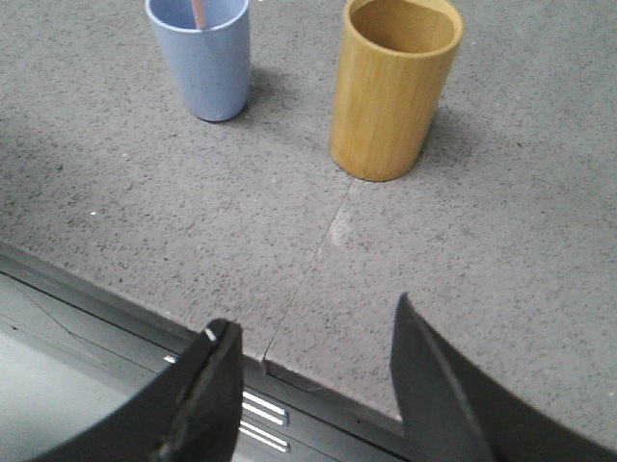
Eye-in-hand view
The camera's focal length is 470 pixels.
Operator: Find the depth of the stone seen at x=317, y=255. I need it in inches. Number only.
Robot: 14.5
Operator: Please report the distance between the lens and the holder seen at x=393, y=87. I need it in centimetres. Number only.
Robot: 32.1
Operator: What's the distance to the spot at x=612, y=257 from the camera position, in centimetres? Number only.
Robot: 37.6
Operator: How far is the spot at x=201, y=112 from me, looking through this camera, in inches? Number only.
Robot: 17.0
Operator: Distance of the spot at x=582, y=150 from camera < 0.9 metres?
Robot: yes
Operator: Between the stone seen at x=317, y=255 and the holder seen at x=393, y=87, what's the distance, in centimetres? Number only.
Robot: 13.6
